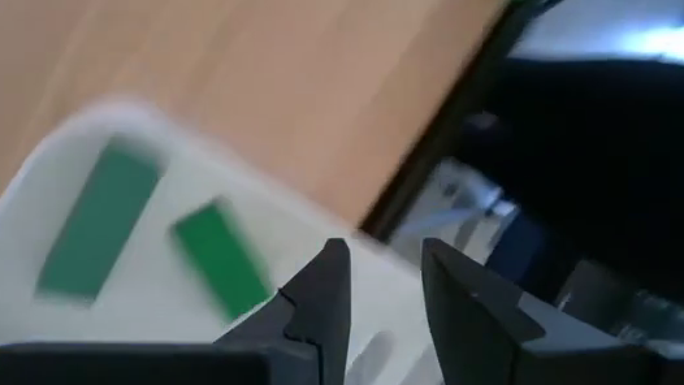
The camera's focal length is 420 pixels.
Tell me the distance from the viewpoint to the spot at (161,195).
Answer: ~0.204 m
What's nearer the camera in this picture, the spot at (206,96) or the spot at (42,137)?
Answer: the spot at (42,137)
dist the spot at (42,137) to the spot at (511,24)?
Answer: ~0.280 m
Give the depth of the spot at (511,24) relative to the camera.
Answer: ~0.283 m
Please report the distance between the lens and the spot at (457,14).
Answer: ~0.261 m
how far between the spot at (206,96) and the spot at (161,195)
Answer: ~0.053 m
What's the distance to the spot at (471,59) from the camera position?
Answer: ~0.280 m
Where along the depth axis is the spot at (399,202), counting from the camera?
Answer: ~0.290 m
